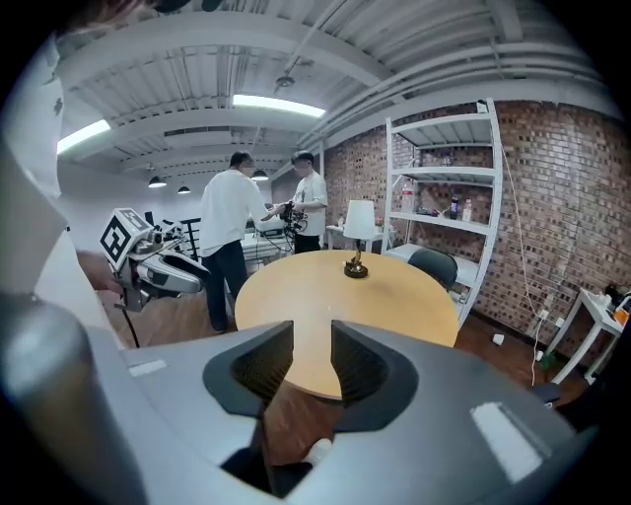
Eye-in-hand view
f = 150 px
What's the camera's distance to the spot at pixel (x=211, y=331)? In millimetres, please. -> 1220
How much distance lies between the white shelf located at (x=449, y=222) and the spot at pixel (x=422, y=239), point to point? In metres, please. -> 0.881
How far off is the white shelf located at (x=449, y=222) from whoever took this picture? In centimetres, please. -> 94.4
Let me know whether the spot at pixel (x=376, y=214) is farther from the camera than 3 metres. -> no
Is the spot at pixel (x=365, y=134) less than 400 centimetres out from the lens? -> yes
